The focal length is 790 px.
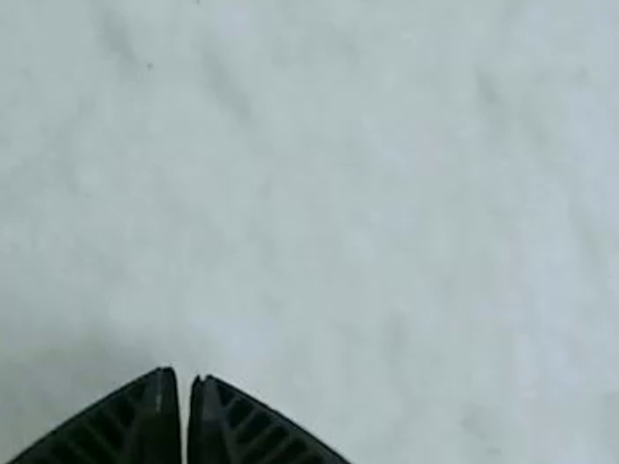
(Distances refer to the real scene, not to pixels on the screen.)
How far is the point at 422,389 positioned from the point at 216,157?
5.8cm

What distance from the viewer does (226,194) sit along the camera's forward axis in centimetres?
14.5

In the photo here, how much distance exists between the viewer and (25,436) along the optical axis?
0.130m

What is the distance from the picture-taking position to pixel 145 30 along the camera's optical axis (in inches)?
5.72

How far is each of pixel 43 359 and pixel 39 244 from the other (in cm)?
2.0

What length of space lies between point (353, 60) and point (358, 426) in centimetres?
6.9

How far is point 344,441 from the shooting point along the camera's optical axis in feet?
0.479

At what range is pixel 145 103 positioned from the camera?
144 millimetres

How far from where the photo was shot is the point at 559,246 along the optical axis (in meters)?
0.164

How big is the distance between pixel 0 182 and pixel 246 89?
4.7 cm

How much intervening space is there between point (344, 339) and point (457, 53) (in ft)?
0.199

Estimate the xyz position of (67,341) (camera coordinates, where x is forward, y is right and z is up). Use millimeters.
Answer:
(134, -42, -19)

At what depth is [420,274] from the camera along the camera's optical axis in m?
0.155

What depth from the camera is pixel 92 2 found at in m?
0.143

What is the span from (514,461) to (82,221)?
9.4 centimetres

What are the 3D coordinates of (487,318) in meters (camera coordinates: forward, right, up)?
(0.158, 0.034, -0.017)

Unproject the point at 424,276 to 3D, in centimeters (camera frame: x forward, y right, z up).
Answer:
(15.5, 2.2, -0.9)

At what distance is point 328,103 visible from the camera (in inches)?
6.04
